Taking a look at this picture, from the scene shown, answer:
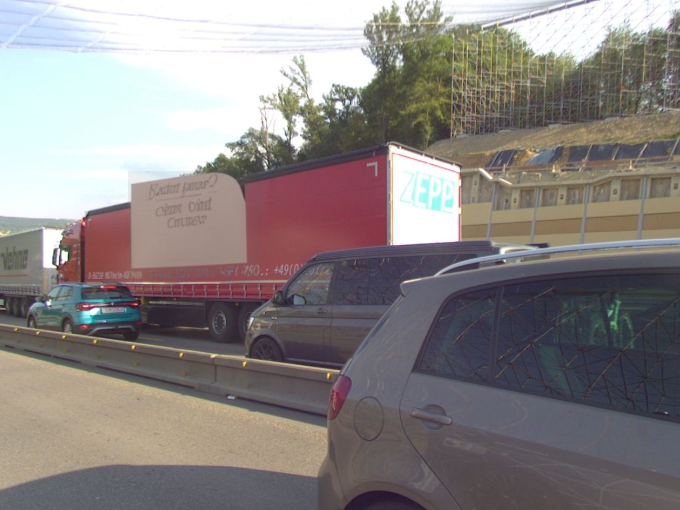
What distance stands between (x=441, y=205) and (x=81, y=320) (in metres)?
8.79

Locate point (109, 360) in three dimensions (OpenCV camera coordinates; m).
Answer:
(-4.09, 1.83, 9.67)

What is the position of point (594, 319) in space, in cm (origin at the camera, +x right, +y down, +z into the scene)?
(116, 28, 242)

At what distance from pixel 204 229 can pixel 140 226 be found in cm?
350

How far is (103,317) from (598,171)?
5145 cm

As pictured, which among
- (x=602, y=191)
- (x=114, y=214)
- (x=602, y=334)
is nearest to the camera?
(x=602, y=334)

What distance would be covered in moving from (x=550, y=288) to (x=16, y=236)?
95.4ft

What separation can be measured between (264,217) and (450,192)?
4218 millimetres

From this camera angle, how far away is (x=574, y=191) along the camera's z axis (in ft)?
174

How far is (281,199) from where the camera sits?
1211 cm

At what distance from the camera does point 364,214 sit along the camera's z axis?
10418mm

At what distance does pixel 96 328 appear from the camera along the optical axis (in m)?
12.8

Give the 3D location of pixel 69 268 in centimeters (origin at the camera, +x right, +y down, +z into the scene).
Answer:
(-1001, 49, 2027)

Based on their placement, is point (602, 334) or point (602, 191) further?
point (602, 191)

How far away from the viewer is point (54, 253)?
68.4ft

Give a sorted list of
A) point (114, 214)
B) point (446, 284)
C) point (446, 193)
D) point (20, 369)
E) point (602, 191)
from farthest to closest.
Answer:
1. point (602, 191)
2. point (114, 214)
3. point (446, 193)
4. point (20, 369)
5. point (446, 284)

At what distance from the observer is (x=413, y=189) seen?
10494mm

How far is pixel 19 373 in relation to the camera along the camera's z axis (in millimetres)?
9459

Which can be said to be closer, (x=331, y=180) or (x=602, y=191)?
(x=331, y=180)

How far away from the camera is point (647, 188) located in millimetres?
48188

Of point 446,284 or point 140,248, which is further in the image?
point 140,248

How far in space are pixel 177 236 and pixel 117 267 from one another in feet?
12.0

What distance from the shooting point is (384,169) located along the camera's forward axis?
33.3 feet
